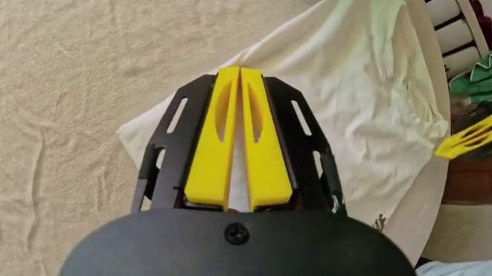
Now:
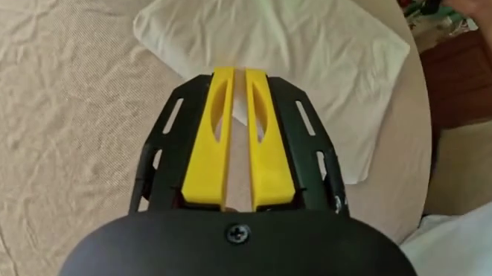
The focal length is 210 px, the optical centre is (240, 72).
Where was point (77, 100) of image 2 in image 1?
[238, 52]
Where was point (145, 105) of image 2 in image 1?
[302, 81]
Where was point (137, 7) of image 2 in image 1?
out of view
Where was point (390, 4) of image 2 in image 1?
[443, 68]
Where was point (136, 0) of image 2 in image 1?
out of view
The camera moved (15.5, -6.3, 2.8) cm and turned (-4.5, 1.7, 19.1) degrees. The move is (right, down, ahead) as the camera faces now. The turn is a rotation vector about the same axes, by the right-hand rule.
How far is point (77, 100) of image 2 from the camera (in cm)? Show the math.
In image 1: (238, 52)
Lens distortion: too large to triangulate
Depth ~ 18.2 cm
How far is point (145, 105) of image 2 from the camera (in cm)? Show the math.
In image 1: (302, 81)
Lens distortion: too large to triangulate
Depth ~ 20.1 cm
